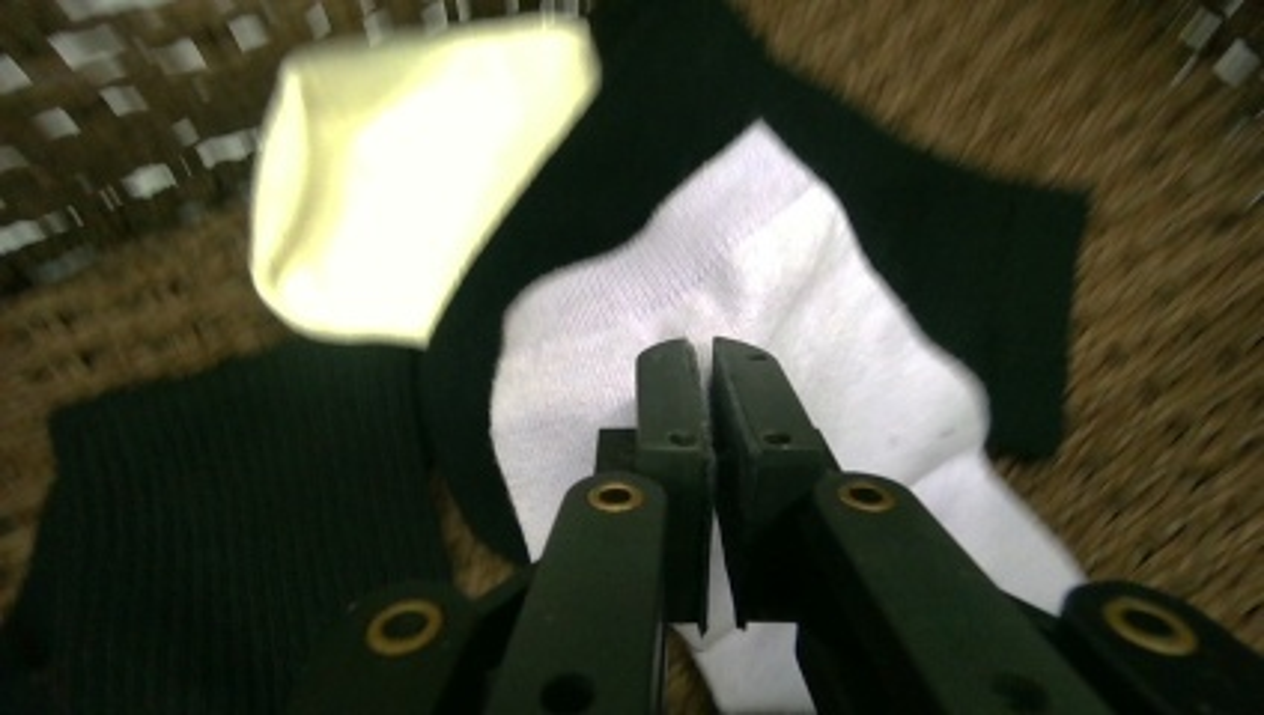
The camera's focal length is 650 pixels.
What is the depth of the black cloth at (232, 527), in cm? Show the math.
True size ~ 8.4 cm
Opposite edges: (43, 527), (436, 527)
Apparent size = 436 - 43 = 393 px
Depth = focal length * true size / apparent size = 650 * 8.4 / 393 = 13.9 cm
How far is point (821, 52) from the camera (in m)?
0.187
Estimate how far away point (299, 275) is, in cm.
14.5
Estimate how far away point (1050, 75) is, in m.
0.187
